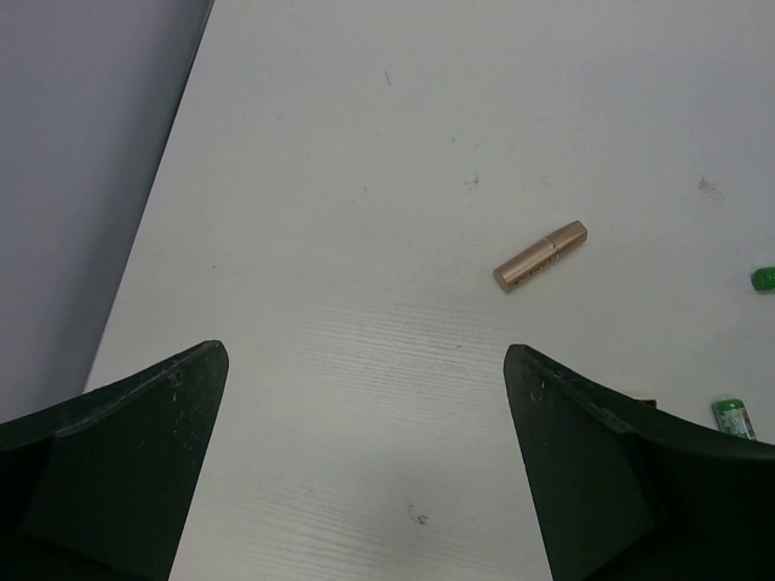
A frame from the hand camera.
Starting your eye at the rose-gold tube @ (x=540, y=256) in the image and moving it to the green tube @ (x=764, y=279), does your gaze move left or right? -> right
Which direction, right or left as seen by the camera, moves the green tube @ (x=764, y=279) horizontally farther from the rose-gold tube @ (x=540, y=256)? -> right
